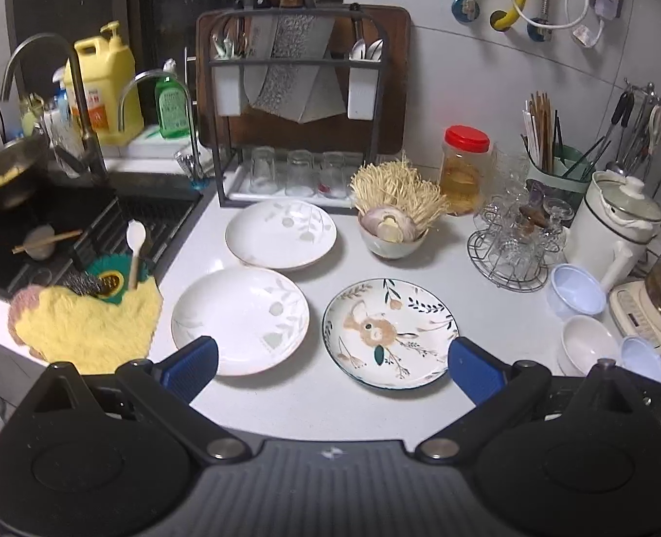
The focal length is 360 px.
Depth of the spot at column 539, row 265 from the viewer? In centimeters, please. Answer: roughly 60.1 centimeters
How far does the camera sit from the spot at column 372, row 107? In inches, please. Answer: roughly 22.0 inches
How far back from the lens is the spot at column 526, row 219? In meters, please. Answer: roughly 0.516 meters
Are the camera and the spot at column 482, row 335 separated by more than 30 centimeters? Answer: yes
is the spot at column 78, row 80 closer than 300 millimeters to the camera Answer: no
